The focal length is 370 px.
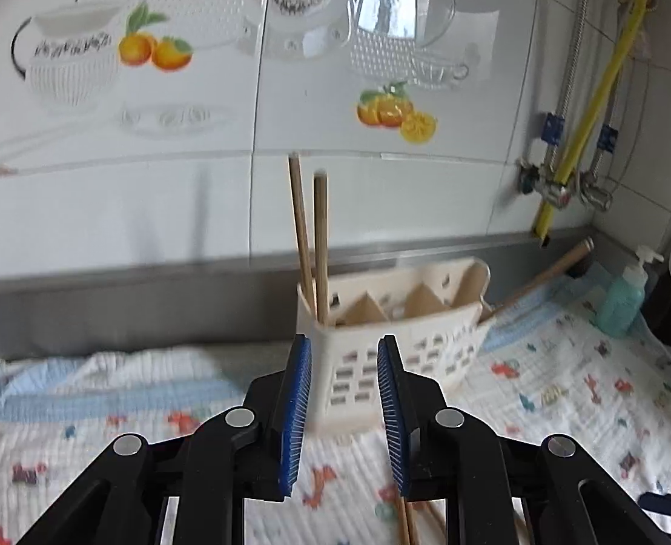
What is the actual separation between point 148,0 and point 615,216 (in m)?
0.80

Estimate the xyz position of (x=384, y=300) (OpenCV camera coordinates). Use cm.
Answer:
(4.6, 2.6, 34.4)

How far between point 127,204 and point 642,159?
79.6 centimetres

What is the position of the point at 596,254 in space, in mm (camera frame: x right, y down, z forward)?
(514, -29, 605)

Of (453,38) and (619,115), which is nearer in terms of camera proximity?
(453,38)

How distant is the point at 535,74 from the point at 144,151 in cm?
47.2

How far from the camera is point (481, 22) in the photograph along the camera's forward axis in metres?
0.33

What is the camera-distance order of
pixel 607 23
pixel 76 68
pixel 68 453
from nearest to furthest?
pixel 76 68 < pixel 68 453 < pixel 607 23

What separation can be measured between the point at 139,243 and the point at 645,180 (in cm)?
79.1

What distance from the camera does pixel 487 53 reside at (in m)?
0.35

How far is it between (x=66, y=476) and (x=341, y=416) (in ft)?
0.88

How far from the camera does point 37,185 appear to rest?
25.4 centimetres

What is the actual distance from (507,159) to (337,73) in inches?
10.62

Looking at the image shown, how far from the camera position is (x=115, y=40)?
22.2 centimetres

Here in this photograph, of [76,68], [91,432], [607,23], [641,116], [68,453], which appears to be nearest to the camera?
[76,68]

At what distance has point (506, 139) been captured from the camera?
430mm

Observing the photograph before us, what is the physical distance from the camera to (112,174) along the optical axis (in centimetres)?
28.3

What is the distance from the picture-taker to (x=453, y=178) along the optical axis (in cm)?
43.1

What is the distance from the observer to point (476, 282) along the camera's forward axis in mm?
368

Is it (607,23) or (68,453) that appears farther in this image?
(607,23)

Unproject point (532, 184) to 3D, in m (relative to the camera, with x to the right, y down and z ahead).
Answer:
(0.280, -0.122, 0.469)

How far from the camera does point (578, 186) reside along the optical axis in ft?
1.62

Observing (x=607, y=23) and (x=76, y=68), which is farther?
(x=607, y=23)
